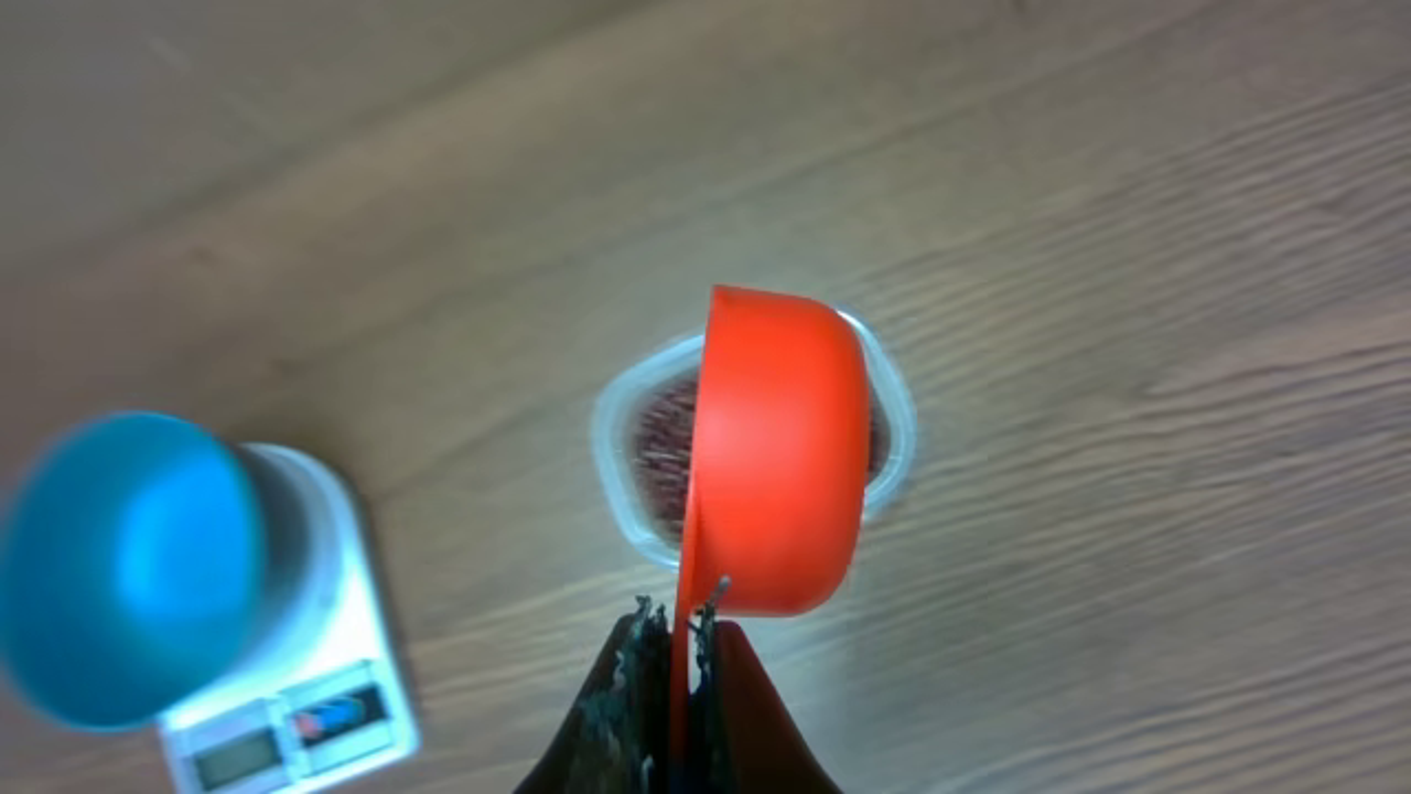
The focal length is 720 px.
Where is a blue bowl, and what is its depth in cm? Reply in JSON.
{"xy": [135, 539], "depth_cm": 44.7}
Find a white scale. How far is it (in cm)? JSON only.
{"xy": [300, 724], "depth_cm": 43.4}
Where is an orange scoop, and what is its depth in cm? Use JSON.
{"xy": [746, 459], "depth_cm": 9.9}
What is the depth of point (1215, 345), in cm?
40.2
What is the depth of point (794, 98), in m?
0.474
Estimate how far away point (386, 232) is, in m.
0.510
